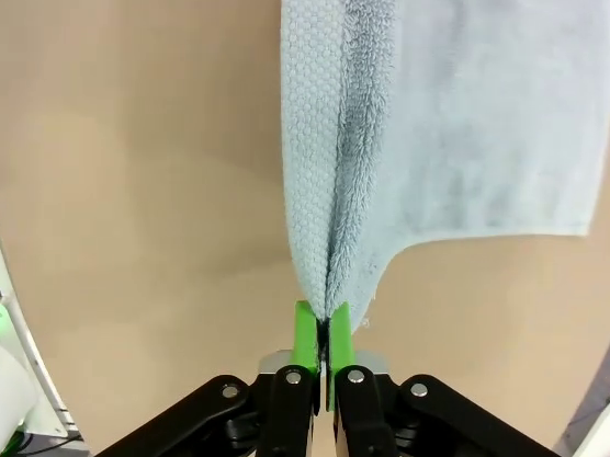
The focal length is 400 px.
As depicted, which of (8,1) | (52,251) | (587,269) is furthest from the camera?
(587,269)

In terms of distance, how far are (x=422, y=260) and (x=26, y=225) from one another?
277 mm

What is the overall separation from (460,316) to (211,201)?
214 millimetres

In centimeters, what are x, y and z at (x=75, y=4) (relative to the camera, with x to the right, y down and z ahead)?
(-13.3, -12.9, 17.7)

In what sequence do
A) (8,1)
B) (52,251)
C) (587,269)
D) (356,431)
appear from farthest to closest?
(587,269), (52,251), (8,1), (356,431)

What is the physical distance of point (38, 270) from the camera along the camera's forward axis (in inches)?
9.25

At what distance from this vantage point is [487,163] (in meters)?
0.25

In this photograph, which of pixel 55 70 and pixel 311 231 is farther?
pixel 55 70

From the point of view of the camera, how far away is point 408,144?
24.0 centimetres

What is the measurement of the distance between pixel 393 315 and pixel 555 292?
6.57 inches

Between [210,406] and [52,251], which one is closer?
[210,406]

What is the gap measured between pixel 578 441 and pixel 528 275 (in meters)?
0.61

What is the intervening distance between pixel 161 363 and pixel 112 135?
0.559ft

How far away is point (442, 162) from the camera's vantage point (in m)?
0.25

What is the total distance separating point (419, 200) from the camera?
10.06 inches

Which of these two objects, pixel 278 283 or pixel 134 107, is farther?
pixel 278 283

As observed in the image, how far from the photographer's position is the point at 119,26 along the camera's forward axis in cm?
18.8

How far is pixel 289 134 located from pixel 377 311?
0.20 meters

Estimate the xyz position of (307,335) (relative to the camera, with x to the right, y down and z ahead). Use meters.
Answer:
(0.001, 0.034, 0.124)

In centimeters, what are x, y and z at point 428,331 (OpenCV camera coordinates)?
(9.9, 8.3, 30.3)

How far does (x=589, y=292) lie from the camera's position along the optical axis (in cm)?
32.7

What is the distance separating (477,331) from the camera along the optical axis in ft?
1.03

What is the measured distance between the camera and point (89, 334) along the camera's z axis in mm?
260
